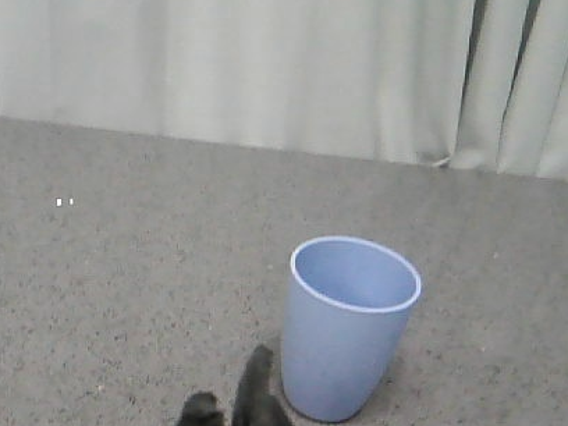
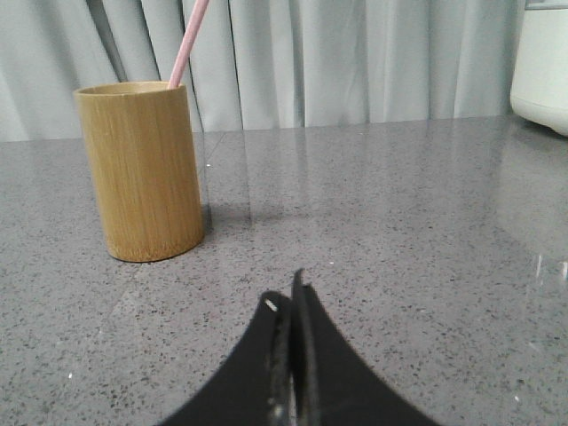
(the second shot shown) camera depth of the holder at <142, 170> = 0.319 m
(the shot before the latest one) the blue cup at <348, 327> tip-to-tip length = 0.119 m
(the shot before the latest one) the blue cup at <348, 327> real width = 0.069 m
